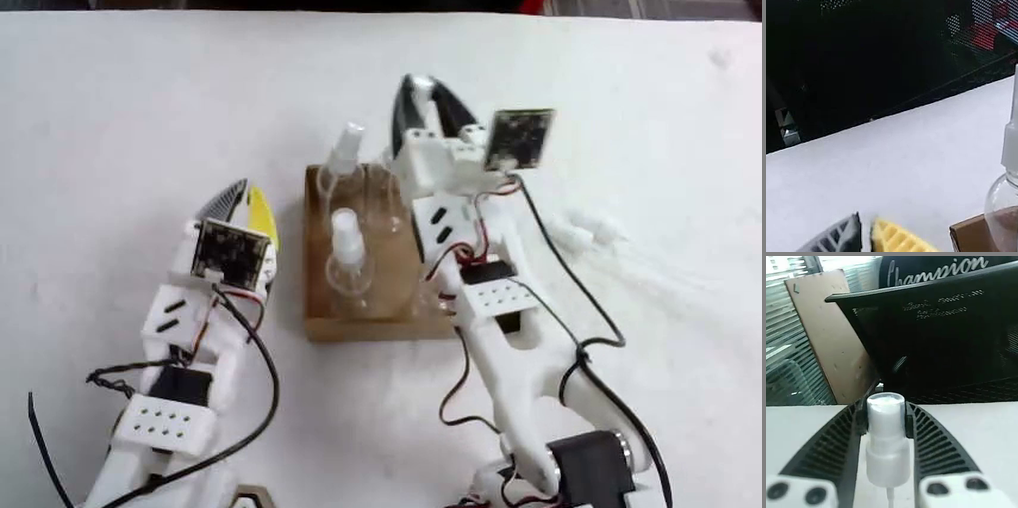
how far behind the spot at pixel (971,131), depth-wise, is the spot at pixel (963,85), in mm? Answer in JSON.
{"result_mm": 300}

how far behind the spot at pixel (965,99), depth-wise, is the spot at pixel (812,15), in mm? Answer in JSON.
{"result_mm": 113}

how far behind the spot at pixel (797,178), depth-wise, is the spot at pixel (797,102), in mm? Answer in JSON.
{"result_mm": 257}

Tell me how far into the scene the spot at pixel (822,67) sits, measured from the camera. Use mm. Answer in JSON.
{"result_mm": 636}

